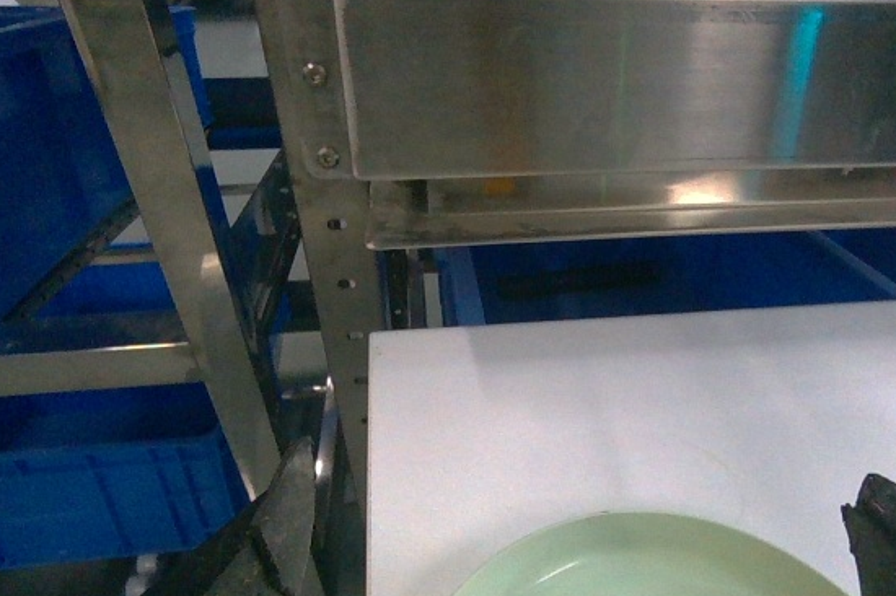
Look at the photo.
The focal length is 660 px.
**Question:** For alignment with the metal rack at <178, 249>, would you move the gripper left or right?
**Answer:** Left.

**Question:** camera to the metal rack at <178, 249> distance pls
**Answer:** Roughly 39.6 centimeters.

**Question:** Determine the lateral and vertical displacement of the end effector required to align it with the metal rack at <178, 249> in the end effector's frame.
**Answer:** 21.0 centimeters left, then 7.5 centimeters down.

